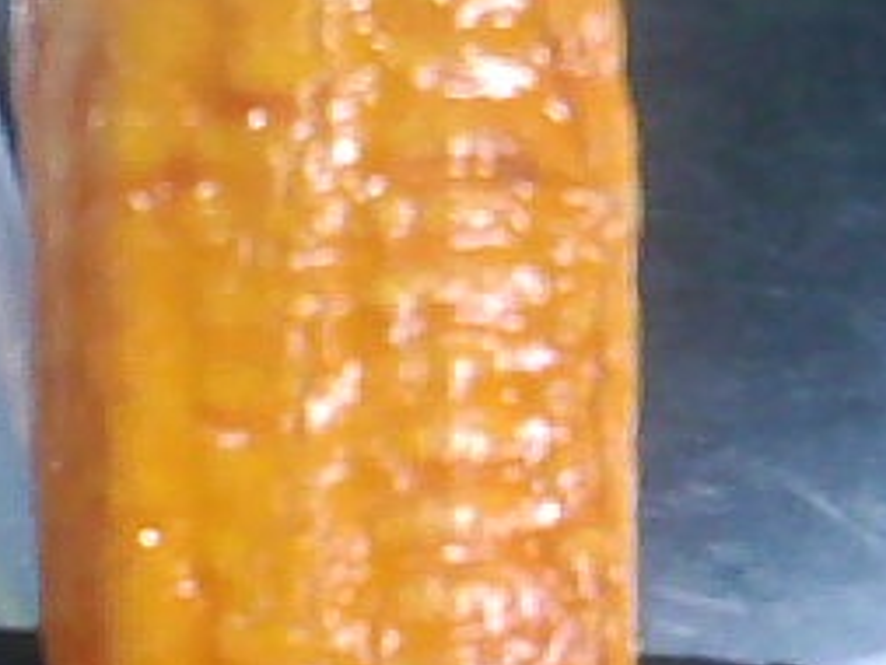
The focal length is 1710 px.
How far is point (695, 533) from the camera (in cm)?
17.3
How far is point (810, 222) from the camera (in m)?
0.182
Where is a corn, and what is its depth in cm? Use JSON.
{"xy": [323, 113], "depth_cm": 8.9}
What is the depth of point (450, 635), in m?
0.088
